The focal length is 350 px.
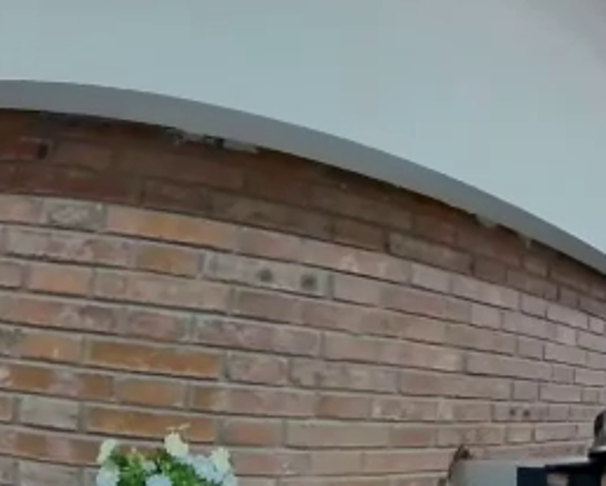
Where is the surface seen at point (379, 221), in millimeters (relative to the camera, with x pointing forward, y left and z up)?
(745, -158, 47)

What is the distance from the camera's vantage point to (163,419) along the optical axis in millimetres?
526

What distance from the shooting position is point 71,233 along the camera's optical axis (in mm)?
560

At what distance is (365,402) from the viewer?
642mm

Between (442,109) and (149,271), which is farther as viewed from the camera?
(442,109)

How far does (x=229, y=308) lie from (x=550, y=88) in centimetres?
100.6

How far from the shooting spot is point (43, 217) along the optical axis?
0.552 meters

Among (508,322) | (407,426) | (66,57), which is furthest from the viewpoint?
(508,322)

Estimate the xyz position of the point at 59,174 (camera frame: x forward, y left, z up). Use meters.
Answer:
(0.578, 0.426, 0.141)

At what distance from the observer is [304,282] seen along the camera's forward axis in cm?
66.3

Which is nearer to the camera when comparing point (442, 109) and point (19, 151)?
point (19, 151)

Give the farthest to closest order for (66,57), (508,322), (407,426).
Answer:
1. (508,322)
2. (407,426)
3. (66,57)

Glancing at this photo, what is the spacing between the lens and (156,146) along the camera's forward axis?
64.1 cm

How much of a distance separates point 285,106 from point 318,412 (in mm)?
538

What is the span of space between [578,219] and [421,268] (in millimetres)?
456

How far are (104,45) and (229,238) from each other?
0.380 meters

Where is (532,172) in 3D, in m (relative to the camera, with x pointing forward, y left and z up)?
(0.750, -0.513, 0.183)

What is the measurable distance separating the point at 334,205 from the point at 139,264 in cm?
38.3

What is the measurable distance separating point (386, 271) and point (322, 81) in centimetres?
37.7

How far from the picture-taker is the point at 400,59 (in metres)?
0.687

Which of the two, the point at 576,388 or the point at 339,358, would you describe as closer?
the point at 339,358

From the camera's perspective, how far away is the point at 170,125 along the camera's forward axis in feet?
1.983

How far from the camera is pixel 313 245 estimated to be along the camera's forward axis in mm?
687
